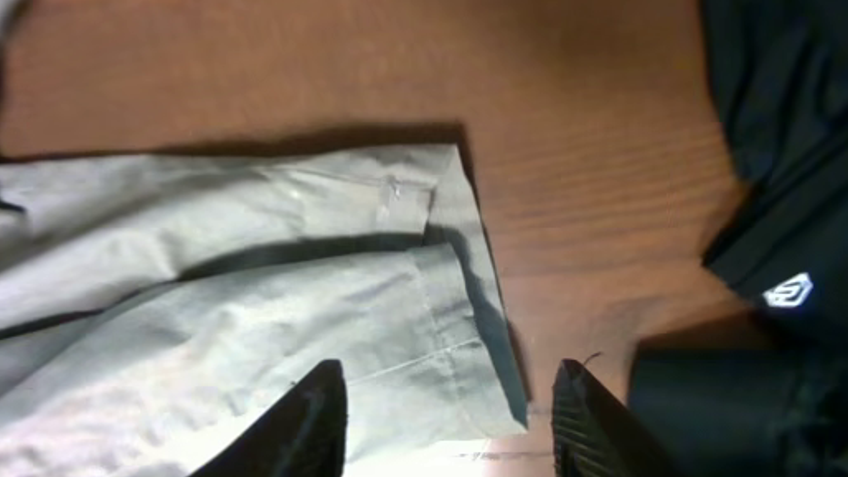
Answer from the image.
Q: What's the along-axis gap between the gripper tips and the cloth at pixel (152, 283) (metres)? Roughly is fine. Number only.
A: 0.15
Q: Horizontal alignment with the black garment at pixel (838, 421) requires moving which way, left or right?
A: right
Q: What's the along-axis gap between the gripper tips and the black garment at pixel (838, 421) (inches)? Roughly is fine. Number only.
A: 3
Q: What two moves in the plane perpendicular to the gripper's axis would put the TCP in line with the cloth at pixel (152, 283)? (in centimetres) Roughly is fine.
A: 15 left, 7 down
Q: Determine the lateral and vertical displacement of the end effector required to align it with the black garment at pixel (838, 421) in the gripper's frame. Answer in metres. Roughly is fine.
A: 0.15 right, 0.09 down
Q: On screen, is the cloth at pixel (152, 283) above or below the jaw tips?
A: above
